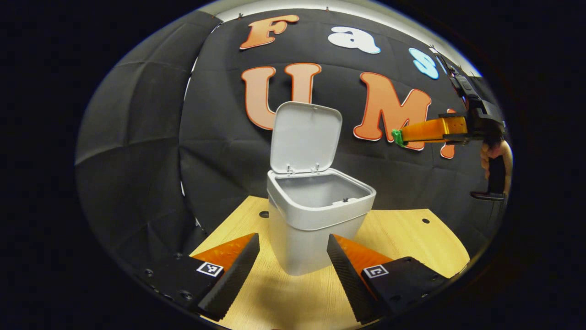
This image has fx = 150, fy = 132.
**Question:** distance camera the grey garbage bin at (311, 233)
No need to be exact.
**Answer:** 25 centimetres, roughly.

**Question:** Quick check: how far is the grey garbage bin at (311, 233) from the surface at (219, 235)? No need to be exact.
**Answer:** roughly 41 centimetres

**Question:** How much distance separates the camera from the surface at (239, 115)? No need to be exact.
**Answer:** Somewhere near 57 centimetres.

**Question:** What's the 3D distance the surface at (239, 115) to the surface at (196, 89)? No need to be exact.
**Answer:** ~29 centimetres

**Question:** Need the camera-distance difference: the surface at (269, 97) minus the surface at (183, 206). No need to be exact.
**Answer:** Close to -11 centimetres.

